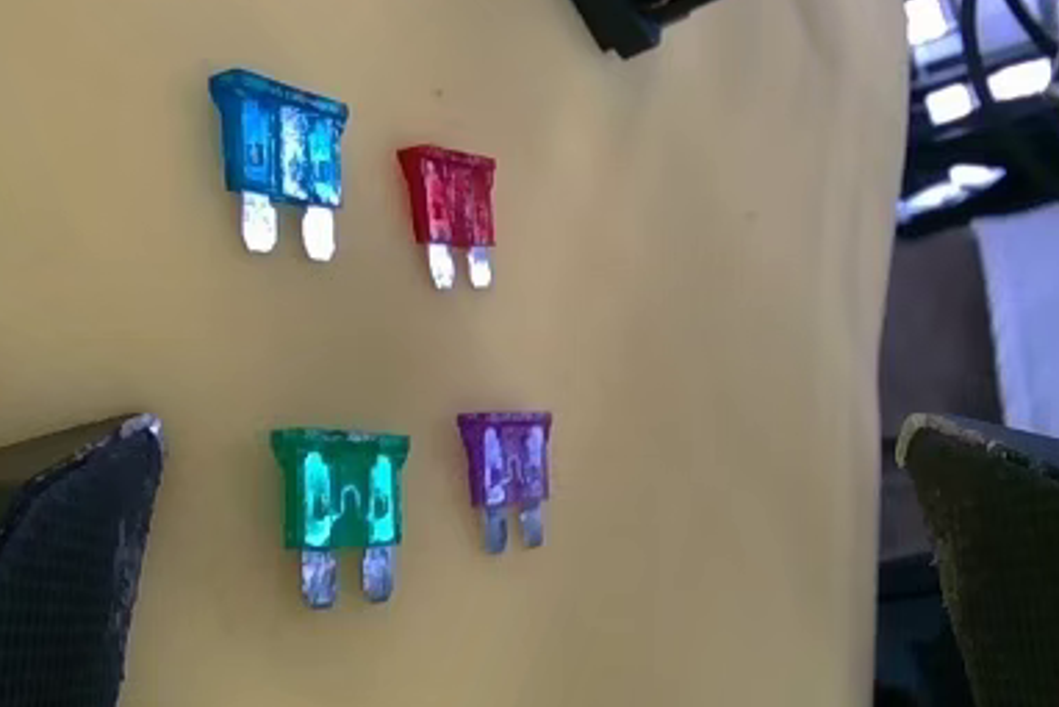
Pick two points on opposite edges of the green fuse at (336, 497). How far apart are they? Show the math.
Physical span ≈ 1.9 cm
Endpoints: (330, 606), (341, 429)
Span in pixels = √((341 - 330)² + (606 - 429)²) = 177 px
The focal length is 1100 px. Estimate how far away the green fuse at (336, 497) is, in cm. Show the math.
Depth = focal length × physical span / span in pixels = 1100 × 1.9 / 177 = 11.8 cm
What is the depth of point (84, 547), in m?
0.079
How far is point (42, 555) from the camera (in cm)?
7.2
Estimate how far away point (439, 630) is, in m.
0.131
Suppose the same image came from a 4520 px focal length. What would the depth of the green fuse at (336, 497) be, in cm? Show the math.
Depth = focal length × physical span / span in pixels = 4520 × 1.9 / 177 = 48.5 cm
